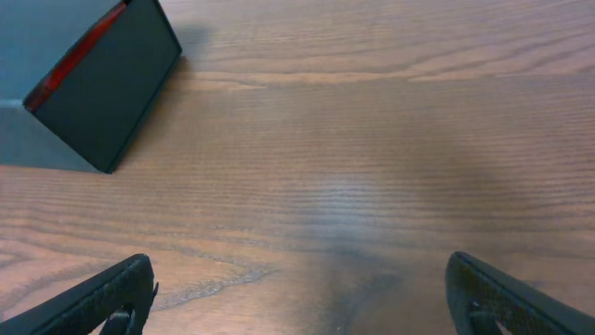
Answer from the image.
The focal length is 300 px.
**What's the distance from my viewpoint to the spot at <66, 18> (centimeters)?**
25.2 cm

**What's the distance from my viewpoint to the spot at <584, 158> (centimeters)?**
21.6 cm

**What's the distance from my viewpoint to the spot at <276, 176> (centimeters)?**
24.3 cm

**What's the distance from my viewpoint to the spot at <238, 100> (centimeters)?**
30.1 cm

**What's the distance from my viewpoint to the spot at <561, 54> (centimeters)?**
27.8 cm

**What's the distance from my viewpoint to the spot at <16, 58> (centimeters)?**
22.5 cm

